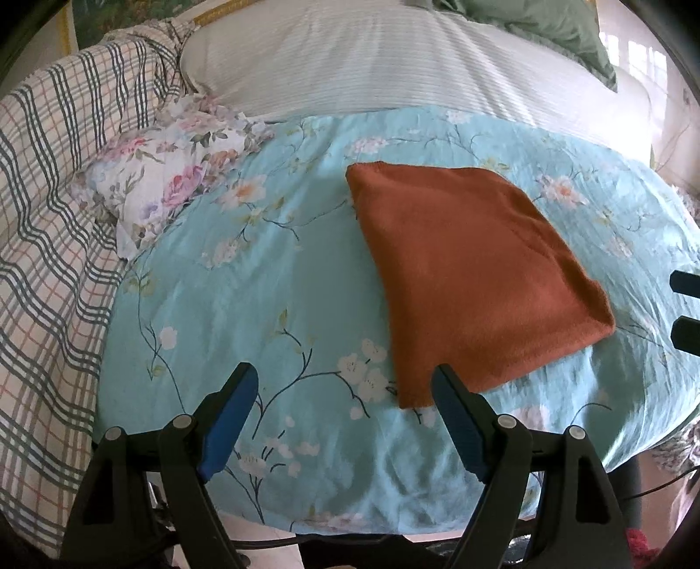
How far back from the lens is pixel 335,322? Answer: 0.257m.
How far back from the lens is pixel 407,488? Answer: 0.162m.
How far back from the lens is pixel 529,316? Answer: 0.198m.
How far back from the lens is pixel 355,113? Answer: 0.539m.
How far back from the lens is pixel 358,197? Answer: 0.319m.
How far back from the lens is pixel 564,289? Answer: 0.209m.
